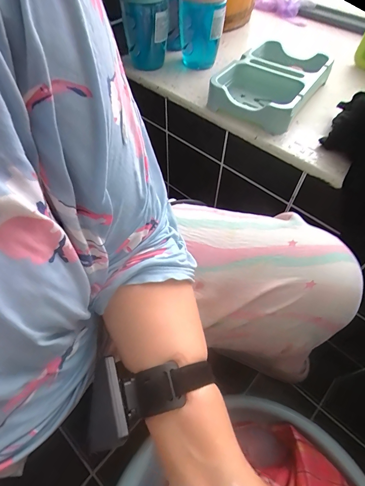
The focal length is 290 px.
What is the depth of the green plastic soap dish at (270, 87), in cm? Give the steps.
Opposite edges: (211, 76), (299, 112)
Real span ≈ 17.3 cm
Apparent span = √((299 - 211)² + (112 - 76)²) = 95 px
Distance = focal length · real span / apparent span = 290 · 17.3 / 95 = 52.8 cm
